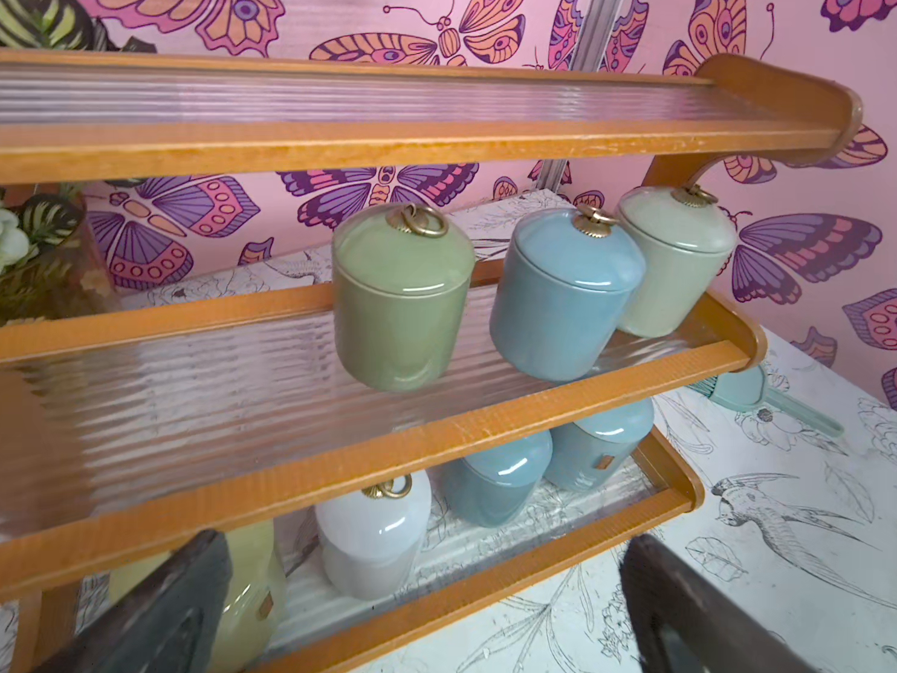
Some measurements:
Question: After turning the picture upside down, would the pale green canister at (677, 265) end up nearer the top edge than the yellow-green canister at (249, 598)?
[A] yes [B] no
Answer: B

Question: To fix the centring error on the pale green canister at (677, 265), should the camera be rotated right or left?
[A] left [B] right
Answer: B

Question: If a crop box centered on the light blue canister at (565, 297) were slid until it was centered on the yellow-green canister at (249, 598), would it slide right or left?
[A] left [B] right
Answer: A

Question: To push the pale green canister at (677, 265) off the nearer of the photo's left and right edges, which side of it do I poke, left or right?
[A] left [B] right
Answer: A

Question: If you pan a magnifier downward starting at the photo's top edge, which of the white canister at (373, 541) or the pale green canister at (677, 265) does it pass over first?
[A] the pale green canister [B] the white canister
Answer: A

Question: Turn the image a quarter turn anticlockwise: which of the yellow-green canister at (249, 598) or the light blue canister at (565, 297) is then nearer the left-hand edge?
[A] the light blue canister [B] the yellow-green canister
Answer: A

